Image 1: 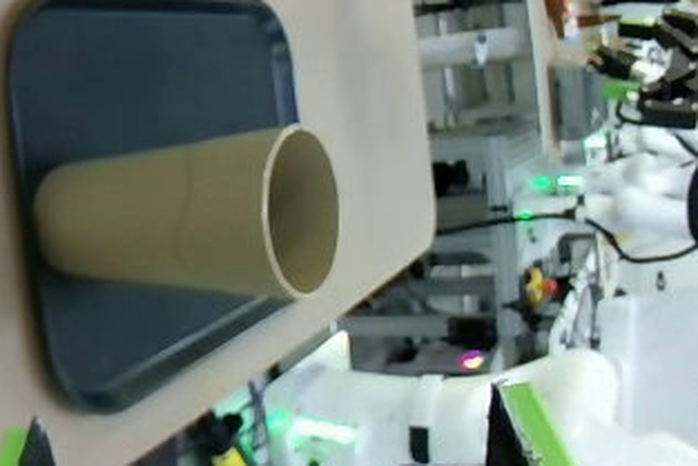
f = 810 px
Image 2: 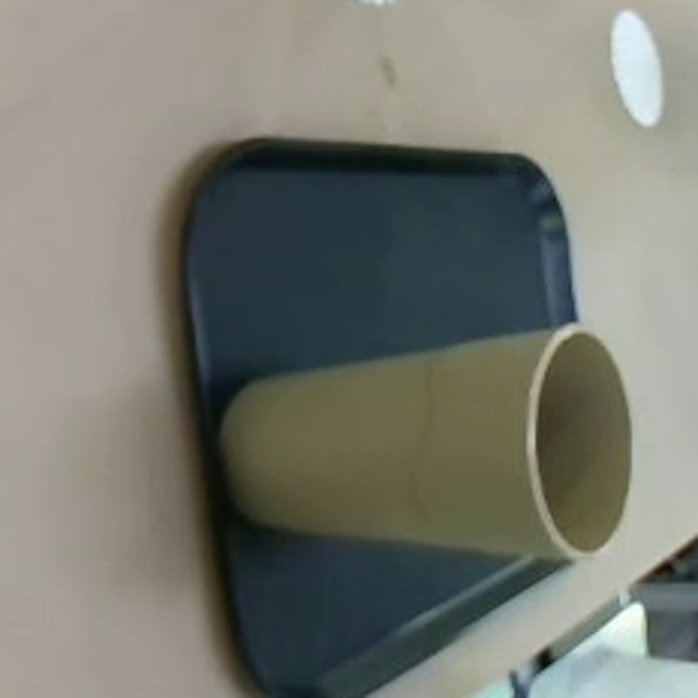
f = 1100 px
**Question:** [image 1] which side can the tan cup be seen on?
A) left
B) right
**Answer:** A

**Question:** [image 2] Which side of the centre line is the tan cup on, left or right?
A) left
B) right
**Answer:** B

